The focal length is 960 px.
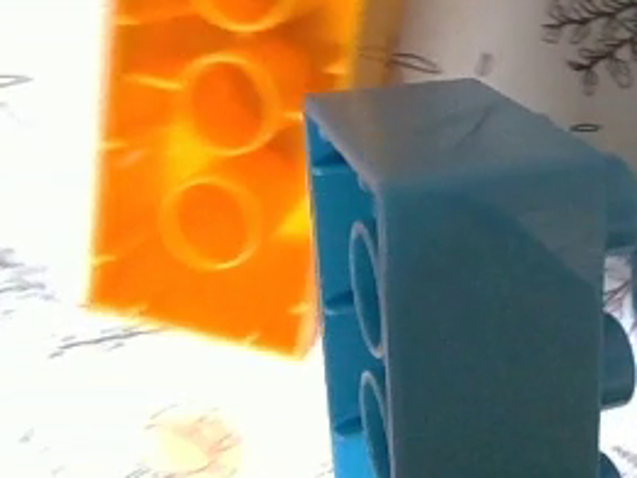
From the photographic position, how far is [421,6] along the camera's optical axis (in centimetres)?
13.2

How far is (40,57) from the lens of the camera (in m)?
0.151

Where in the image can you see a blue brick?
(474, 337)

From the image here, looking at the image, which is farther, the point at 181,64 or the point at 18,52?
the point at 18,52

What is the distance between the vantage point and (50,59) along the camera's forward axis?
15.1 cm

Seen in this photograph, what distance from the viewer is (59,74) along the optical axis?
5.96 inches

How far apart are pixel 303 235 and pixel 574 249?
55 millimetres

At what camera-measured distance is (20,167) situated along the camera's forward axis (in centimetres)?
15.9

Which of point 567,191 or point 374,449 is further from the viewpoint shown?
point 374,449

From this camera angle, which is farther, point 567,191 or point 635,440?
point 635,440

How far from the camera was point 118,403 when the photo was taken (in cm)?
16.8

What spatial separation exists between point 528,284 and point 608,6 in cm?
6.4

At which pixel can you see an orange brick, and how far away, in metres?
(237, 79), 0.123 metres

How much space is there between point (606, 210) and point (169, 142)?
0.218ft

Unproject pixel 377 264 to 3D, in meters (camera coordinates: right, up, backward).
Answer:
(0.005, -0.002, -0.076)

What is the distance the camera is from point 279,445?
0.162m

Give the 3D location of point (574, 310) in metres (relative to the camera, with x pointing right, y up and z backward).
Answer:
(0.021, -0.006, -0.077)

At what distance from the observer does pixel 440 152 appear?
7.7 centimetres
